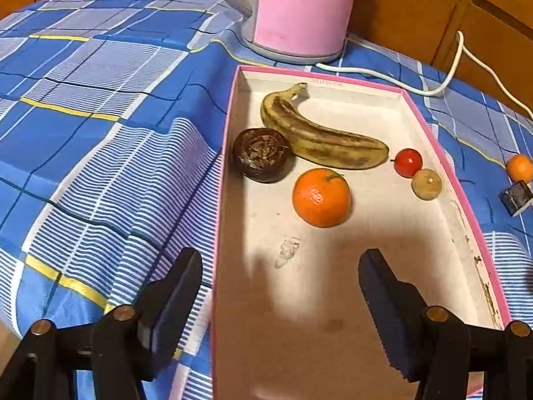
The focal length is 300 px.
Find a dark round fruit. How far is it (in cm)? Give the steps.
Pixel: (261, 150)
Opposite edges: (233, 143), (286, 163)
Size in the image = sqrt((286 - 233)**2 + (163 - 143)**2) = 57 px
True size ~ 4.1 cm
Depth = focal length * true size / size in the image = 300 * 4.1 / 57 = 21.6 cm
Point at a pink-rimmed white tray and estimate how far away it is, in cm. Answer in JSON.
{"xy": [302, 368], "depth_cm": 14.0}
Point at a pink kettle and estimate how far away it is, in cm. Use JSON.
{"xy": [296, 3], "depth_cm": 30.8}
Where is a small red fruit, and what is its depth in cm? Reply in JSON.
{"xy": [409, 161], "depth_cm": 24.2}
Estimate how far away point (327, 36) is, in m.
0.35
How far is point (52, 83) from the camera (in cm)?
28.2
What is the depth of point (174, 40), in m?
0.36
